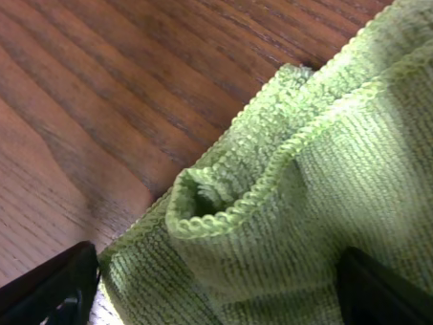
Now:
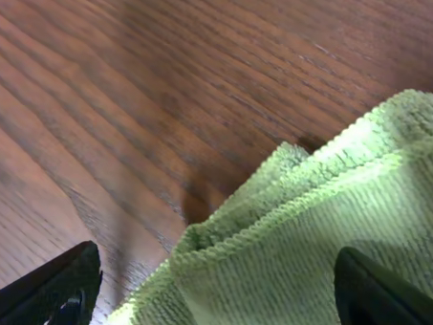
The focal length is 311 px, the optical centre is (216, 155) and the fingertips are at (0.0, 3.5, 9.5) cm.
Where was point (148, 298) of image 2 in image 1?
[131, 241]
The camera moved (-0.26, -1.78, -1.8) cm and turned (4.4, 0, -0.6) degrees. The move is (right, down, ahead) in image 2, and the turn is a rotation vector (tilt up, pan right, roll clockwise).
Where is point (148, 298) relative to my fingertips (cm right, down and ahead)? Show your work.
In image 1: (131, 241)
Lens distortion: small
Corrected for the turn = (131, 241) rotated by (-4.4, 0, 0.6) degrees = (128, 266)
Disparity in y = 266 − 298 = -32 px
Pixels from centre = 266 − 155 = 111 px
Depth = (focal length × move down − pixels from centre × move ahead) / disparity = (311 × (-1.78) − 111 × (-1.8)) / (-32) = (-553.58 − (-199.8)) / (-32) = -353.78 / (-32) = 11.1 cm
Right of the camera = (x − centre x) × depth / focal length = (148 − 216) × 11.1 / 311 = -2.4 cm
Down from the camera = (y − centre y) × depth / focal length = (298 − 155) × 11.1 / 311 = 5.1 cm
From the fingertips = (right, down, depth) − fingertips = (-2.4, 5.1, 11.1) − (0.0, 3.5, 9.5) = (-2.4, 1.6, 1.6) cm
If I closed now, would that point be between the fingertips? no
